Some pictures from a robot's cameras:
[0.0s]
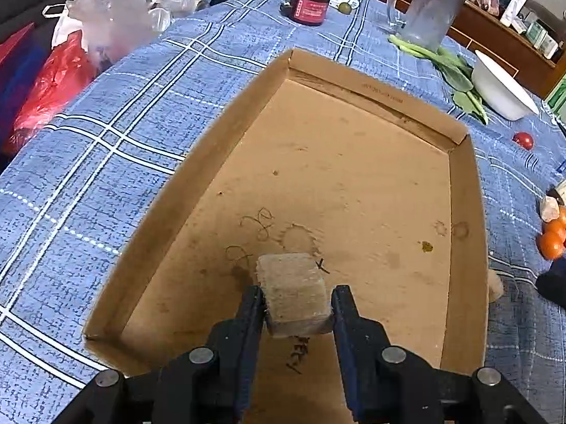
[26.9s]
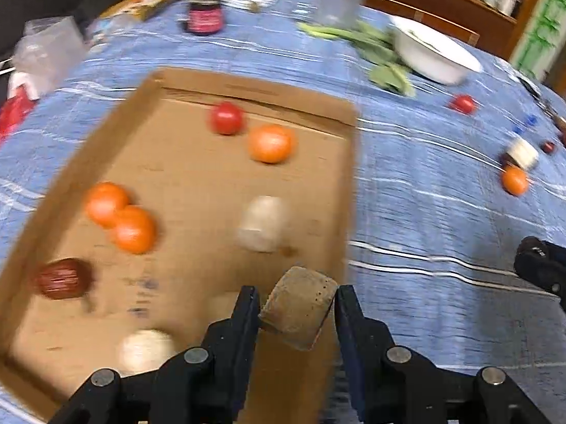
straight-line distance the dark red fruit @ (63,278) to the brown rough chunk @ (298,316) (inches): 6
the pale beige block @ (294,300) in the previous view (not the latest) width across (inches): 1
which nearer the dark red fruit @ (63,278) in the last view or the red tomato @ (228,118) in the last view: dark red fruit
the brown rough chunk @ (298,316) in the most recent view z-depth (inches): 4
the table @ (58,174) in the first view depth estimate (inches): 7
